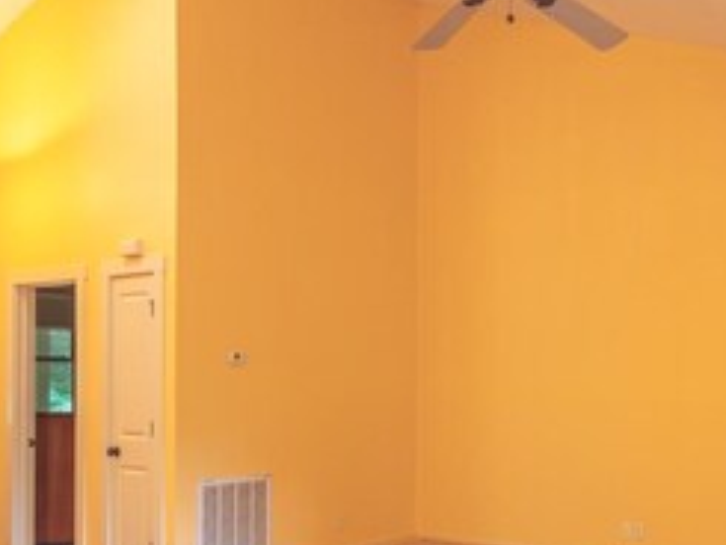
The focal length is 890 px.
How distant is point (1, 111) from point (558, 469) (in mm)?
4603

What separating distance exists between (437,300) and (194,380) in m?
2.07

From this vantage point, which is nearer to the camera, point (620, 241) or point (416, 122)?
point (620, 241)

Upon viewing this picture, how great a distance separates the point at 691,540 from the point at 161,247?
3731 mm

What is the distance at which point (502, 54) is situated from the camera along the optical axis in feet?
21.9

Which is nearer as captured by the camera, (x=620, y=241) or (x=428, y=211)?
(x=620, y=241)

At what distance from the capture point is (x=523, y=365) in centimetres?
634

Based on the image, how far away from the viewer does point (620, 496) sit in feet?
18.7

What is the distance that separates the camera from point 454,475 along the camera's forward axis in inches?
261

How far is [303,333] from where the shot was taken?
621cm

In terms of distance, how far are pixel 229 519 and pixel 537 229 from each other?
2.85 m

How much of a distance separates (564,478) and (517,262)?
5.28 ft

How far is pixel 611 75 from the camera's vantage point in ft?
19.8

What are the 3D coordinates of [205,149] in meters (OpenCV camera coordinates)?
(-0.86, -0.69, 5.78)

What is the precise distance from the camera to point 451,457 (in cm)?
667

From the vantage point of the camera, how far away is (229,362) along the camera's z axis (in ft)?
19.0

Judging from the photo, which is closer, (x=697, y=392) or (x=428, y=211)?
(x=697, y=392)

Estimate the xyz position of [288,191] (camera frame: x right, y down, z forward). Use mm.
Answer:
(-431, -504, 6221)

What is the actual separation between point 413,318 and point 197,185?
2001 millimetres

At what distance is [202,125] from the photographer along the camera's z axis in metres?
5.78

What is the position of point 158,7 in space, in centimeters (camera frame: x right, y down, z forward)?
(-110, -149, 585)
